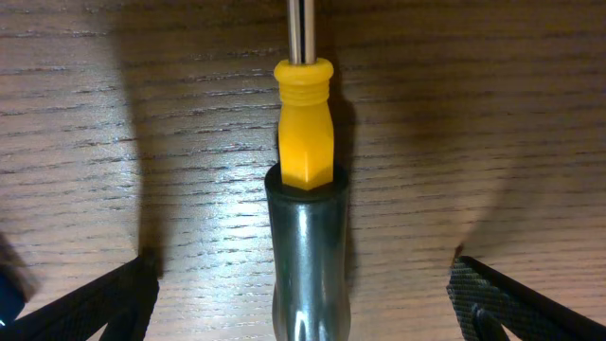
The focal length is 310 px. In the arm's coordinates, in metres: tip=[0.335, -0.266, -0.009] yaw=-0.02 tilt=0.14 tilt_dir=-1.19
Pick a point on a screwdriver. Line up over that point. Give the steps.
Screwdriver: at (306, 180)
Where the gripper would land: (299, 282)
Offset right in the picture ≈ 0.001 m
Offset up in the picture ≈ 0.044 m
Picture right, in the arm's axes = (cos(yaw), sin(yaw)) = (cos(-0.02), sin(-0.02)) = (1.000, -0.020)
Picture up, in the arm's axes = (-sin(yaw), cos(yaw)) = (0.020, 1.000)
Move = offset right × picture right + offset up × picture up = 0.001 × (1.000, -0.020) + 0.044 × (0.020, 1.000) = (0.002, 0.044) m
Target = tip + move = (0.335, -0.266) + (0.002, 0.044) = (0.337, -0.222) m
Length of the move = √(0.002² + 0.044²) = 0.044 m
Lined up to begin with (within 0.02 m)? 0.044 ≥ 0.02, so no
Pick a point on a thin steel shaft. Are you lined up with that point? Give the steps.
Thin steel shaft: at (301, 29)
Where the gripper would land: (299, 282)
Offset right in the picture ≈ 0.001 m
Offset up in the picture ≈ 0.072 m
Picture right, in the arm's axes = (cos(yaw), sin(yaw)) = (cos(-0.02), sin(-0.02)) = (1.000, -0.020)
Picture up, in the arm's axes = (-sin(yaw), cos(yaw)) = (0.020, 1.000)
Move = offset right × picture right + offset up × picture up = 0.001 × (1.000, -0.020) + 0.072 × (0.020, 1.000) = (0.002, 0.072) m
Target = tip + move = (0.335, -0.266) + (0.002, 0.072) = (0.337, -0.194) m
Length of the move = √(0.002² + 0.072²) = 0.072 m
Lined up (within 0.02 m)? 0.072 ≥ 0.02, so no
